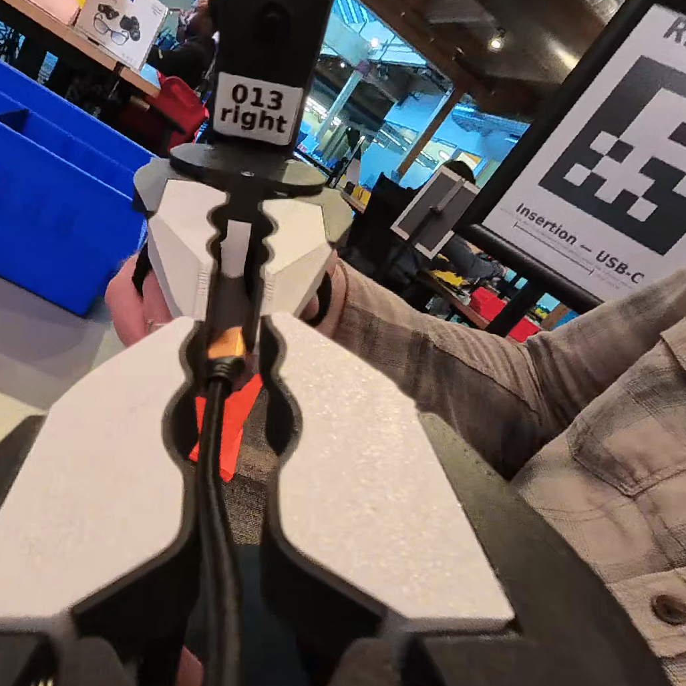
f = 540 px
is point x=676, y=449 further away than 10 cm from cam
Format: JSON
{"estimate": true}
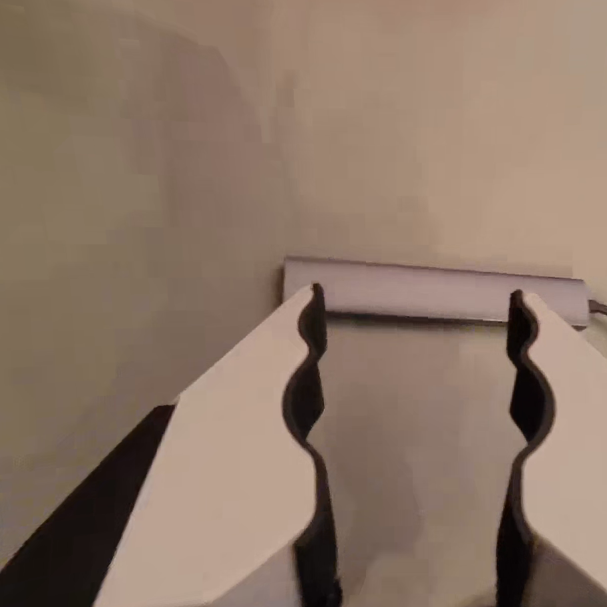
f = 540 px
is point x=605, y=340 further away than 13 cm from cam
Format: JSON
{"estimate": true}
